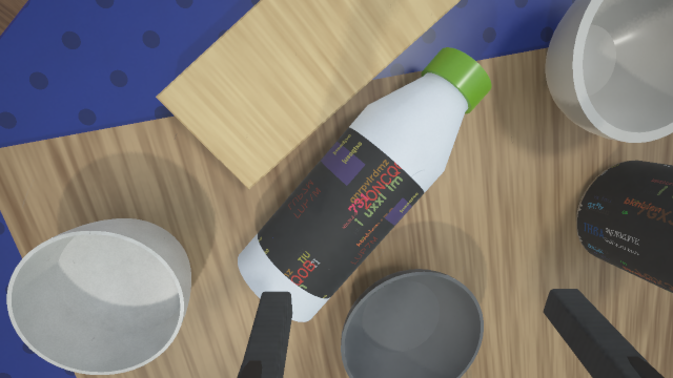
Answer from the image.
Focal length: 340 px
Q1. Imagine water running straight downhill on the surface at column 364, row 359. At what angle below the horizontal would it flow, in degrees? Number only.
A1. 49

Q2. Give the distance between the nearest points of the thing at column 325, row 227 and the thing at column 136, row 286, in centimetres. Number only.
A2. 2.6

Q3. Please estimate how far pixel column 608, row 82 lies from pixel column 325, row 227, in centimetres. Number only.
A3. 18.1

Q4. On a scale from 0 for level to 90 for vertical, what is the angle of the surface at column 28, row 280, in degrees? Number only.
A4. 86

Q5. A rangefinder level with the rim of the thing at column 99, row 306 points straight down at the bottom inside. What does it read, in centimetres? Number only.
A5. 2.5

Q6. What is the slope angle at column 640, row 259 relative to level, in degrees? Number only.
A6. 89

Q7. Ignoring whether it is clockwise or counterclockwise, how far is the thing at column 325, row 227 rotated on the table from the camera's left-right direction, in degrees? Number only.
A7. 48

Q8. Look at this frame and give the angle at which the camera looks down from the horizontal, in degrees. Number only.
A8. 74

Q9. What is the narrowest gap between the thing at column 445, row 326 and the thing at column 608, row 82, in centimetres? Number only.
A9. 9.8

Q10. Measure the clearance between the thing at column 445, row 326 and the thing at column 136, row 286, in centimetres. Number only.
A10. 8.0

